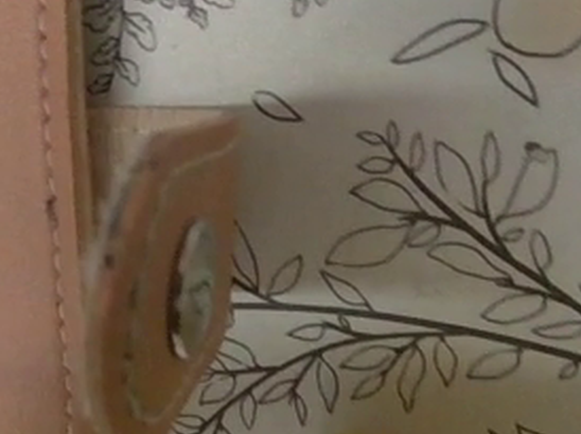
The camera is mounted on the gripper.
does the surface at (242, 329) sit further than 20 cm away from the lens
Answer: nope
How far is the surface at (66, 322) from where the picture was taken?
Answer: 9.3 cm
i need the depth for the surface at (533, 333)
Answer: 9.0 cm
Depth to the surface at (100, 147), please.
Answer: 9.5 cm
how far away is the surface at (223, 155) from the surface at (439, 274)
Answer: 2.8 cm
